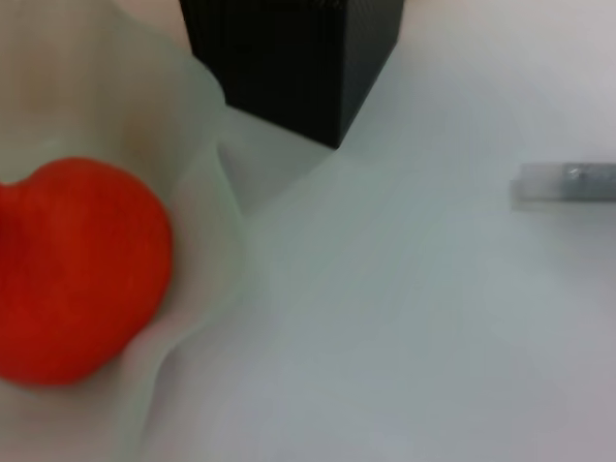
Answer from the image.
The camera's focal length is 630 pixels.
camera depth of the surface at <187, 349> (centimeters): 25
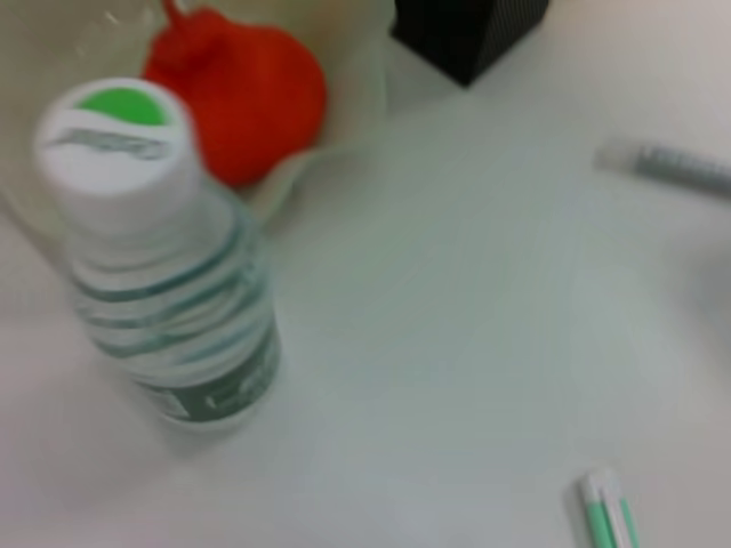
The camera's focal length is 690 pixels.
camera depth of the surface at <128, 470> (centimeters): 29
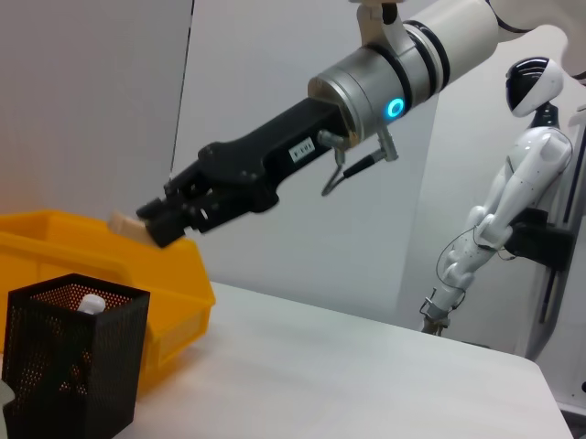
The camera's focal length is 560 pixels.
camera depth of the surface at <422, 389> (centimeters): 63
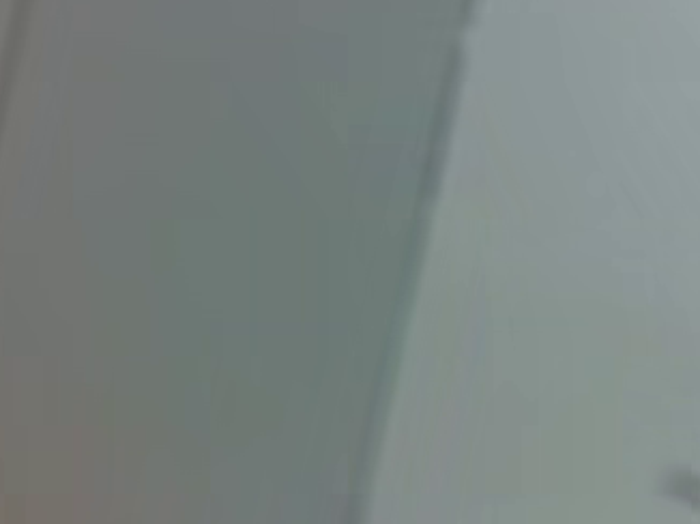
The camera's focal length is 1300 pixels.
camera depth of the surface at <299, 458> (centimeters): 76
